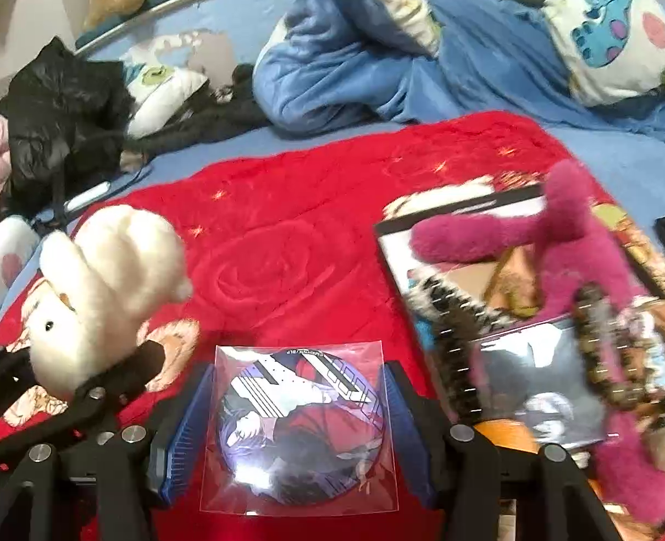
Q: Depth reading at point x=456, y=143?
A: Around 0.474m
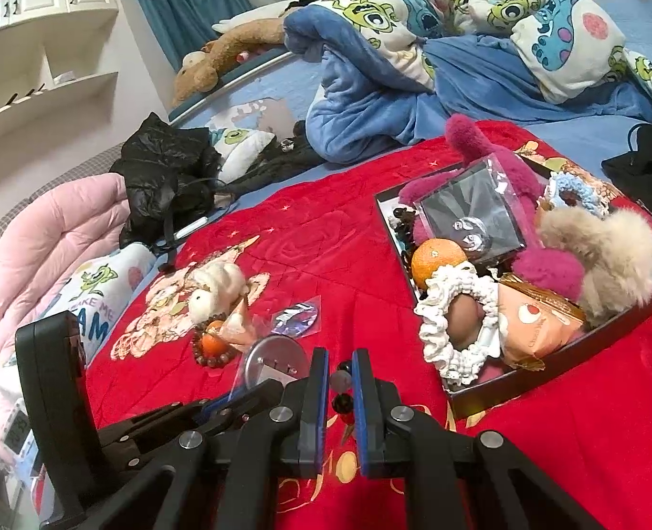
Q: Depth reading at point x=234, y=143?
A: Around 1.159m
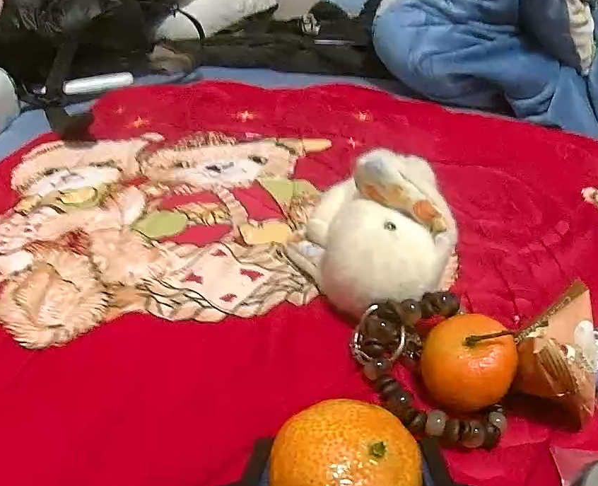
Q: Depth reading at point x=476, y=6?
A: Around 0.637m
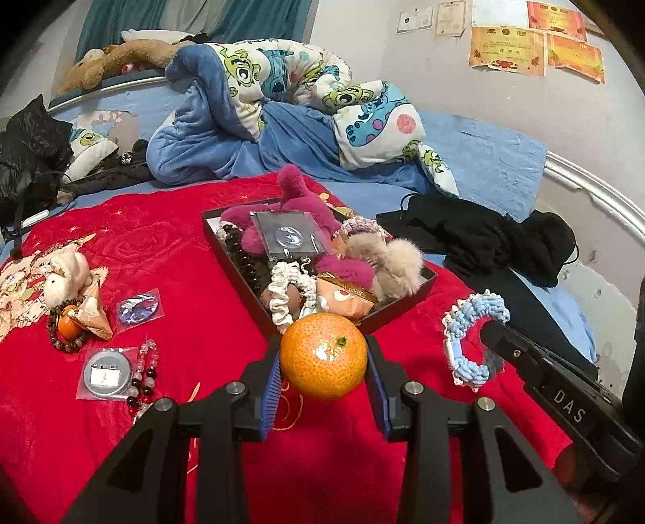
Q: Depth reading at point x=394, y=96?
A: Around 0.740m
